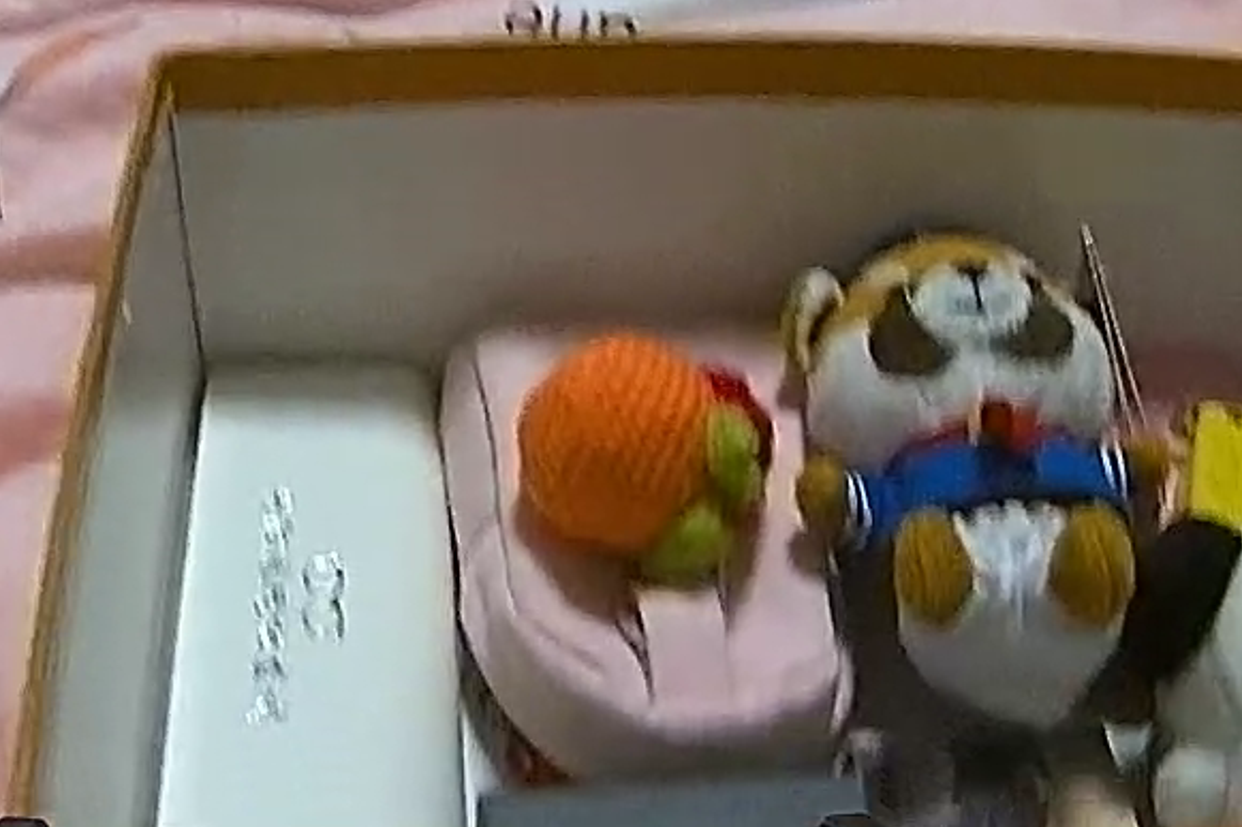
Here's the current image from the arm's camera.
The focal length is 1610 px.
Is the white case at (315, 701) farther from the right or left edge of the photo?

right

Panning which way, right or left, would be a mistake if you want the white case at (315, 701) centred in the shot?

right

